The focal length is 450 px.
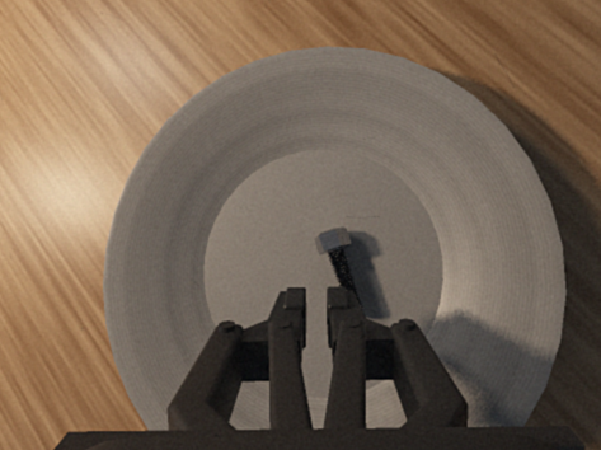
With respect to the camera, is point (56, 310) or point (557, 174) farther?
point (56, 310)

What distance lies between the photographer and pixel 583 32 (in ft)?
0.58

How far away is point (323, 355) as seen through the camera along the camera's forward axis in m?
0.19

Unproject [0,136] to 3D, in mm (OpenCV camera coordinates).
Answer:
(-167, -50, 254)

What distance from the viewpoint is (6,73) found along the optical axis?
0.26 m

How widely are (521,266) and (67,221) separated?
0.21 m

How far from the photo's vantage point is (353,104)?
189 mm

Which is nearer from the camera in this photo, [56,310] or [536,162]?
[536,162]

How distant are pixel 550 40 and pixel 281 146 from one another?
0.12m

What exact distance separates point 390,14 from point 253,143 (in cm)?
8.7

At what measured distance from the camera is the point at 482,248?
0.561 feet

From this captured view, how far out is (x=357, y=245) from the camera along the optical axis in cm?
19.0

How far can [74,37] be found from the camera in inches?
9.75

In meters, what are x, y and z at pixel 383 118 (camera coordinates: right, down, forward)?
(0.035, -0.045, 0.186)

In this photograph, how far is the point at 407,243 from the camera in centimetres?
18.5

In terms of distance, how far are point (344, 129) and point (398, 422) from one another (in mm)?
120
